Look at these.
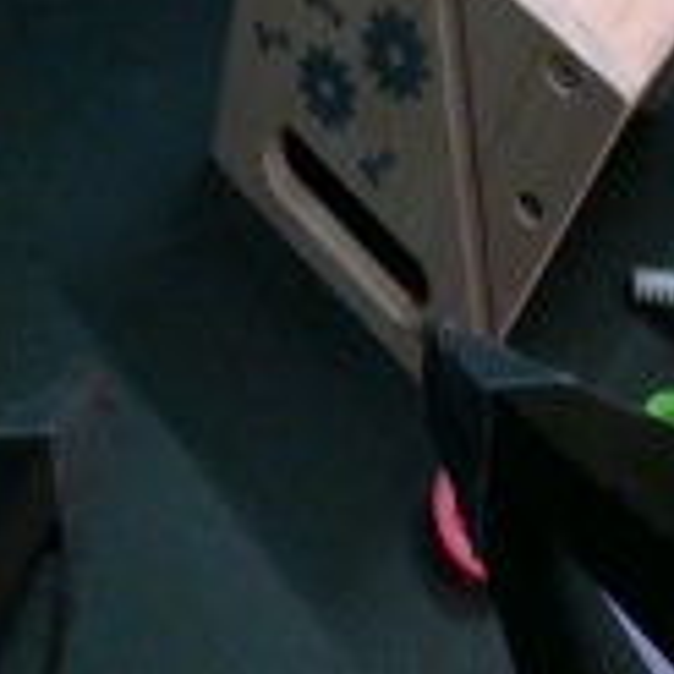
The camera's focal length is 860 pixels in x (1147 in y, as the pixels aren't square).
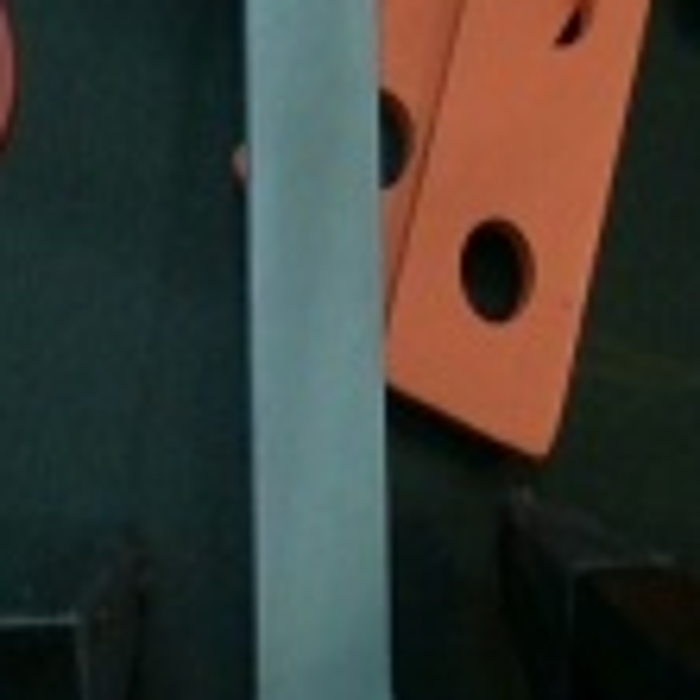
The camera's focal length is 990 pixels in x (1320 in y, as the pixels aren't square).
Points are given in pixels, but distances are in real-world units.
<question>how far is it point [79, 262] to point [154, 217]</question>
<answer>10 millimeters.</answer>
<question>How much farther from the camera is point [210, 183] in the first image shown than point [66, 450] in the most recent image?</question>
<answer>202 millimeters.</answer>
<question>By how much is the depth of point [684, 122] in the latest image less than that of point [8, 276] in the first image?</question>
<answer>148 millimeters.</answer>
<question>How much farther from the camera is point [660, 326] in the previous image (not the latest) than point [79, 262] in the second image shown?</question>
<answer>228 millimeters.</answer>
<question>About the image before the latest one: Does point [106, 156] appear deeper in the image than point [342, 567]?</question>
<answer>Yes.</answer>
